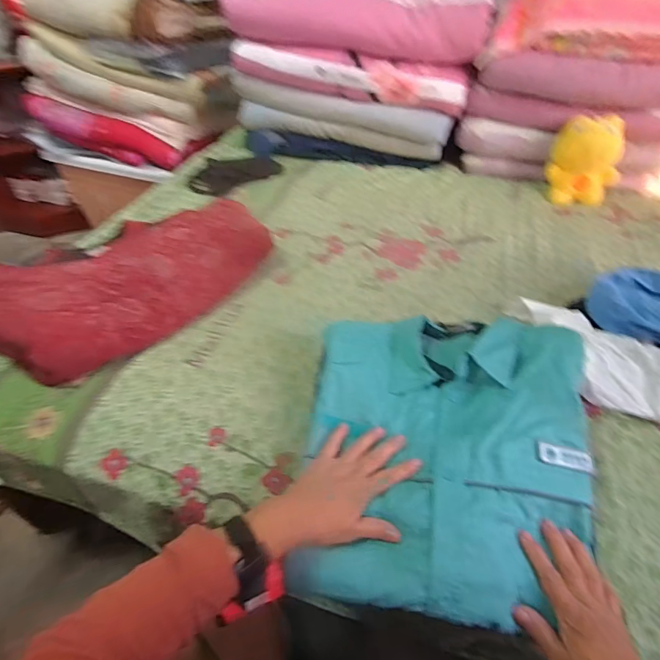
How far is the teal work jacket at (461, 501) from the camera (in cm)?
52.9
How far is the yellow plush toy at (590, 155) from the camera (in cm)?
106.2
